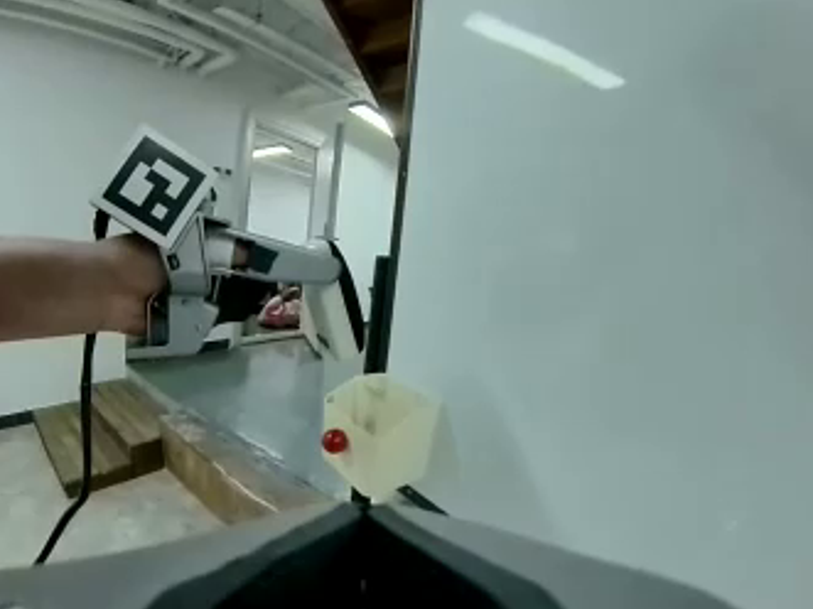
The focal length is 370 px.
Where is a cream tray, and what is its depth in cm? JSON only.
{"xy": [389, 430], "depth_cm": 39.7}
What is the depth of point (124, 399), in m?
2.088
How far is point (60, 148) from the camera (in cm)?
181.6
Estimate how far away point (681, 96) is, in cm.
21.7
